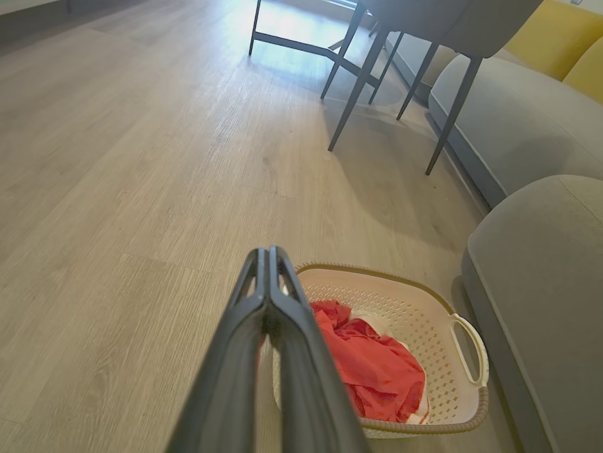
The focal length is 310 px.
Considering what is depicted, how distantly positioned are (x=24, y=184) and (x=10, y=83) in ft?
1.845

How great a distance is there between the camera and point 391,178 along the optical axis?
1.107 metres

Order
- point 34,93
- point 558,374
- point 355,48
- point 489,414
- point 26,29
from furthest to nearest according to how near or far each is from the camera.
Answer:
point 355,48 → point 26,29 → point 34,93 → point 489,414 → point 558,374

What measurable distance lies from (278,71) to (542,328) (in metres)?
1.517

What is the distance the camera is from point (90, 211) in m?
0.654

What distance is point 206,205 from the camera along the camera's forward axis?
0.766 meters

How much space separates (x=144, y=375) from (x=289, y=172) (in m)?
0.685

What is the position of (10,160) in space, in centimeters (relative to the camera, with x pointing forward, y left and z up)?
(68.9, 73.1, 16.7)

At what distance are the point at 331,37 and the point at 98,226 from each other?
2.315 metres

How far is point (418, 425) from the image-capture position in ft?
1.263

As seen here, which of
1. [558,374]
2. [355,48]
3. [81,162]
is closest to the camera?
[558,374]

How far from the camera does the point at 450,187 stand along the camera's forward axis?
1.178 meters

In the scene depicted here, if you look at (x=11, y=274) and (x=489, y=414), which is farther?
(x=489, y=414)

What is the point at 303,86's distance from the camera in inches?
59.56

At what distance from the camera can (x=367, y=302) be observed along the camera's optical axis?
0.589m

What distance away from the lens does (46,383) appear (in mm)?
406

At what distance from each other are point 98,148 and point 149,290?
0.504 meters

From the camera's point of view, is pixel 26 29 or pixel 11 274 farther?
pixel 26 29

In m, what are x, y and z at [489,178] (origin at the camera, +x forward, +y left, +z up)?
(1.107, -0.652, 0.167)

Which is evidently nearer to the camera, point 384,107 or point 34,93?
point 34,93

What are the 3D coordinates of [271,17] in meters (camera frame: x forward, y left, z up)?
(2.308, 0.232, 1.631)

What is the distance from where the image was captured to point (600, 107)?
44.81 inches

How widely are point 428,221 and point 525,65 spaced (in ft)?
4.914
